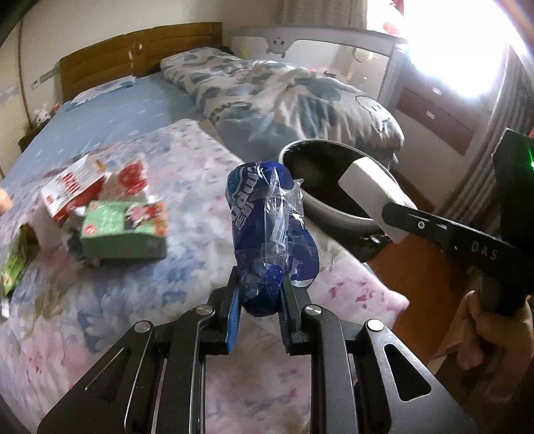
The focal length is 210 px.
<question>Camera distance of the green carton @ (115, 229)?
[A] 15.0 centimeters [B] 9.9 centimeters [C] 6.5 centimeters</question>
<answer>A</answer>
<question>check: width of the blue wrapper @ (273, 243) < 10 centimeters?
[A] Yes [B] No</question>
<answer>A</answer>
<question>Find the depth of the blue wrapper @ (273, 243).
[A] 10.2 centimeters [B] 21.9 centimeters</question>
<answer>A</answer>
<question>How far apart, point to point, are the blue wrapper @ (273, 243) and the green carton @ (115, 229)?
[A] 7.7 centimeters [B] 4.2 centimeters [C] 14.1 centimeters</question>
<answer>C</answer>
